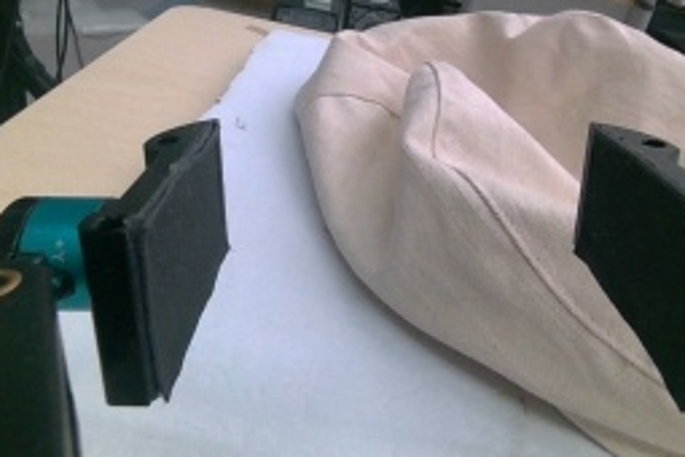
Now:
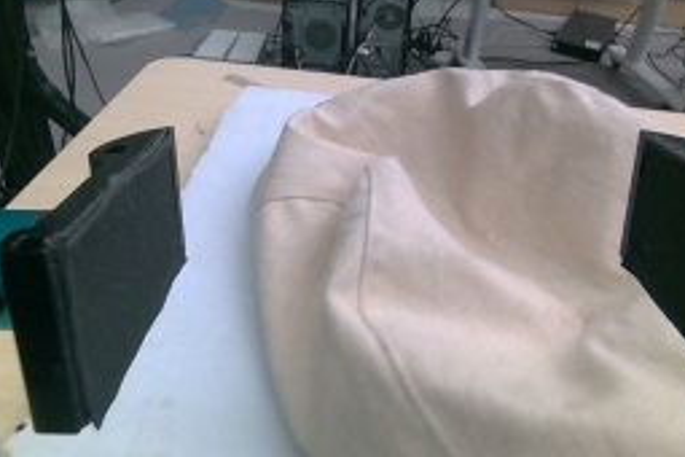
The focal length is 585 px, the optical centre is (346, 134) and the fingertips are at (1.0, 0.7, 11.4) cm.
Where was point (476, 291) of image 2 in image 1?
[533, 165]
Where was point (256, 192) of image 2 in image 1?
[302, 96]
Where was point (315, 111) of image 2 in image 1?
[359, 34]
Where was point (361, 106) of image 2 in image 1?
[401, 35]
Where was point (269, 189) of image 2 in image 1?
[320, 87]
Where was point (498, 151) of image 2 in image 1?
[535, 79]
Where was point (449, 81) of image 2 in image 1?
[486, 21]
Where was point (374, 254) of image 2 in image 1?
[447, 114]
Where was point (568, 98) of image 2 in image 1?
[606, 29]
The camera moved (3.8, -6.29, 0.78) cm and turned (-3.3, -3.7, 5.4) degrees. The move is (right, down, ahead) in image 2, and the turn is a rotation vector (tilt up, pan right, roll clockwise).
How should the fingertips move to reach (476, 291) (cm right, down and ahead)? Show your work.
Match in image 1: (533, 165)
Lens distortion: small
With the camera's turn undone = (533, 165) rotated by (3.3, 3.7, -5.4) degrees = (576, 112)
Parallax in y = 112 - 291 = -179 px
Pixels from centre = 112 - 134 = -22 px
Depth = (focal length * move down - pixels from centre * move ahead) / parallax = (585 * (-6.29) - (-22) * 0.78) / (-179) = (-3679.65 - (-17.16)) / (-179) = -3662.49 / (-179) = 20.5 cm
Right of the camera = (x - centre x) * depth / focal length = (476 - 346) * 20.5 / 585 = 4.6 cm
Down from the camera = (y - centre y) * depth / focal length = (291 - 134) * 20.5 / 585 = 5.5 cm
From the fingertips = (right, down, depth) - fingertips = (4.6, 5.5, 20.5) - (1.0, 0.7, 11.4) = (3.6, 4.8, 9.1) cm
Between the fingers? no
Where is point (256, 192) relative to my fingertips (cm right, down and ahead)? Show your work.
Match in image 1: (302, 96)
Lens distortion: small
With the camera's turn undone = (302, 96) rotated by (3.3, 3.7, -5.4) degrees = (335, 65)
Parallax in y = 65 - 192 = -127 px
Pixels from centre = 65 - 134 = -69 px
Depth = (focal length * move down - pixels from centre * move ahead) / parallax = (585 * (-6.29) - (-69) * 0.78) / (-127) = (-3679.65 - (-53.82)) / (-127) = -3625.83 / (-127) = 28.5 cm
Right of the camera = (x - centre x) * depth / focal length = (256 - 346) * 28.5 / 585 = -4.4 cm
Down from the camera = (y - centre y) * depth / focal length = (192 - 134) * 28.5 / 585 = 2.8 cm
From the fingertips = (right, down, depth) - fingertips = (-4.4, 2.8, 28.5) - (1.0, 0.7, 11.4) = (-5.4, 2.1, 17.1) cm
Between the fingers? no
